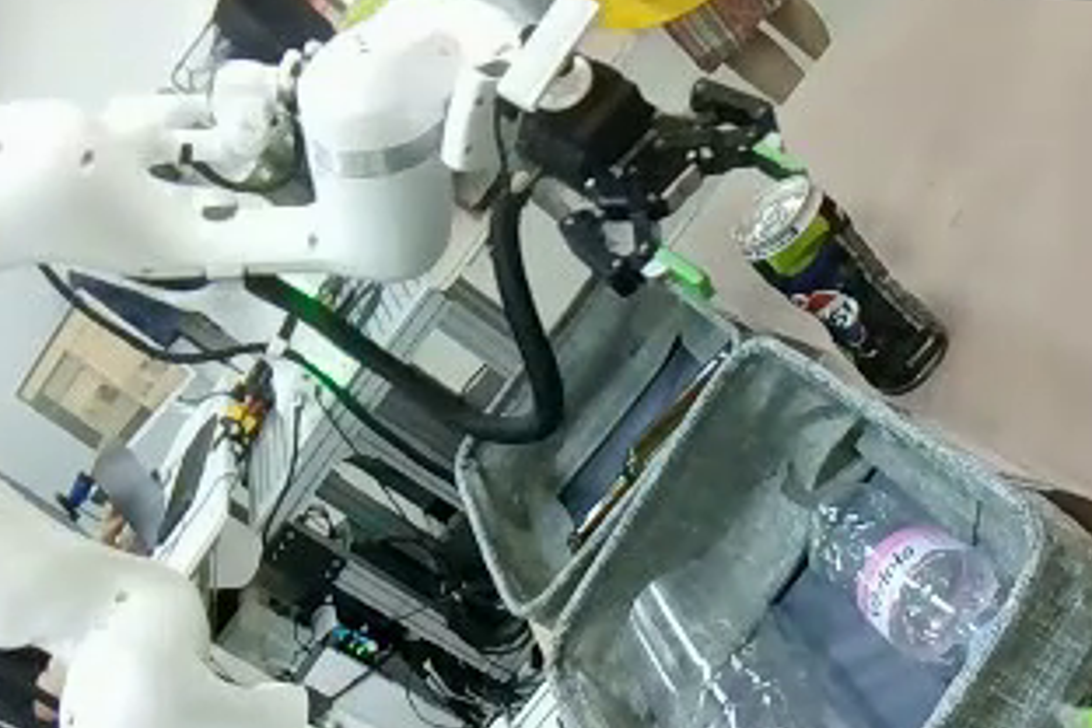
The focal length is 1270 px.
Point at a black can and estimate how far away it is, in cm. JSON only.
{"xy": [838, 281], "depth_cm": 68.8}
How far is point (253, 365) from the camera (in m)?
2.671
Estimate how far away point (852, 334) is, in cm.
71.2
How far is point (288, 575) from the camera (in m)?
2.517
